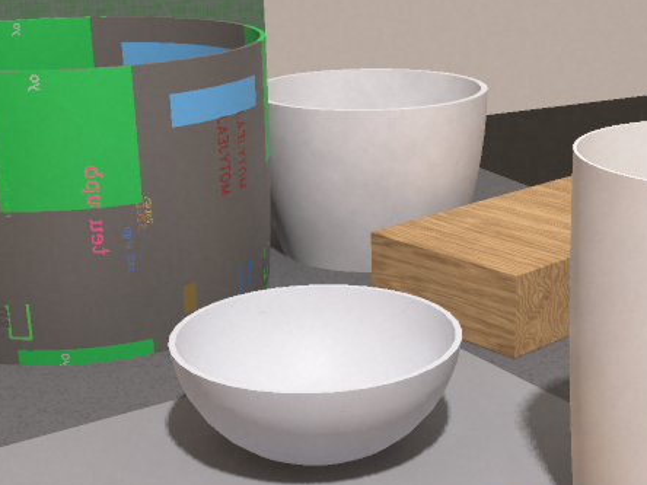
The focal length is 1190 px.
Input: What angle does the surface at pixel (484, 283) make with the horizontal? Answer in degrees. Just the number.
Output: 90
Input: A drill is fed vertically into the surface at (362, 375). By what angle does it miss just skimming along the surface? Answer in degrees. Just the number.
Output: 45
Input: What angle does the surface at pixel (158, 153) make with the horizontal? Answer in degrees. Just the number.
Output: 89
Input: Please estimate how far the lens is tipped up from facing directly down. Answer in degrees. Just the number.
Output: 73
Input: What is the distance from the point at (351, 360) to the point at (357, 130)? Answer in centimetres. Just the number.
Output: 20.0
